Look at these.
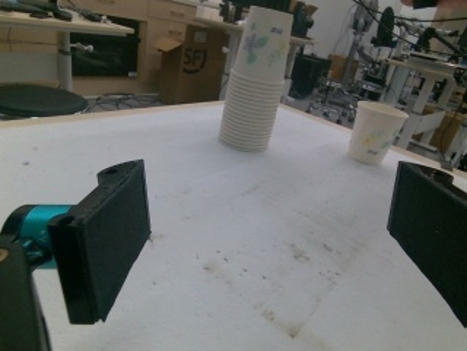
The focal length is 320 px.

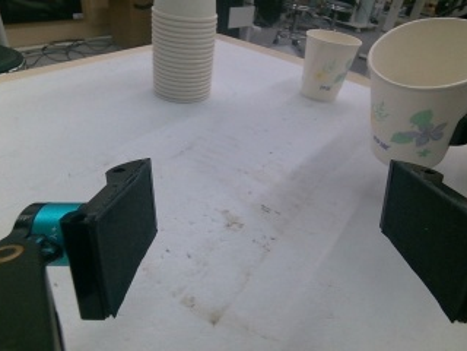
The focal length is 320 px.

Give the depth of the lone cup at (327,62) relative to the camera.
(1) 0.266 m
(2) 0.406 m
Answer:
2
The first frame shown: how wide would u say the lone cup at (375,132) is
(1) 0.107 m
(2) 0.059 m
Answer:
2
